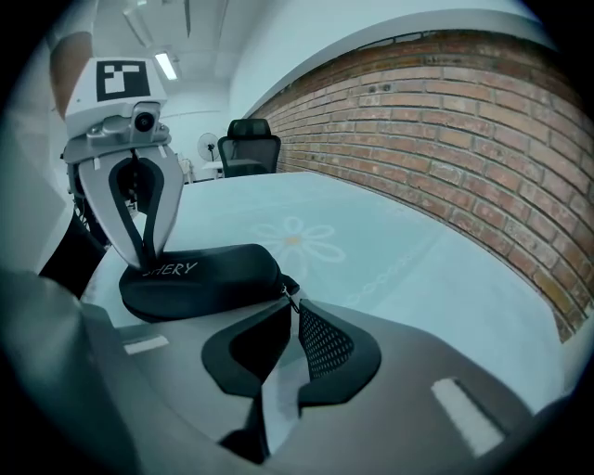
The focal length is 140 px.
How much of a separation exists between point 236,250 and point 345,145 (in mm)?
738

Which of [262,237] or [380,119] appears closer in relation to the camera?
[262,237]

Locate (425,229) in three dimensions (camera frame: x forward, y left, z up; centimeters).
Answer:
(27.1, -30.9, 0.9)

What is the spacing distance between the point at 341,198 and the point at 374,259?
0.25 m

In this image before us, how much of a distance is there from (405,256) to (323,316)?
19.2 cm

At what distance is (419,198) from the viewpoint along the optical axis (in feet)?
1.32

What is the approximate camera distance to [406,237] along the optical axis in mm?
240

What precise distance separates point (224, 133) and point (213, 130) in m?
0.24

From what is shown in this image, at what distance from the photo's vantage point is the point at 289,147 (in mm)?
1072

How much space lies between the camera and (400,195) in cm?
46.2

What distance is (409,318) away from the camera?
0.357 feet

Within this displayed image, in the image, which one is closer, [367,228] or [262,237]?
[262,237]

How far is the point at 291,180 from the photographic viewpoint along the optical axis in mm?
582

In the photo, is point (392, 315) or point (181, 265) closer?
point (181, 265)

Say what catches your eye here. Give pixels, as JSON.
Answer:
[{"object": "brick wall", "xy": [436, 110]}, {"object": "black glasses case", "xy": [199, 276]}]

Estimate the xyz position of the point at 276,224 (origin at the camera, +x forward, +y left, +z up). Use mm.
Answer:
(258, 41, 16)

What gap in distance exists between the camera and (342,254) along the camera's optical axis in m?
0.19

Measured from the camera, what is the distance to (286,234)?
0.23 m
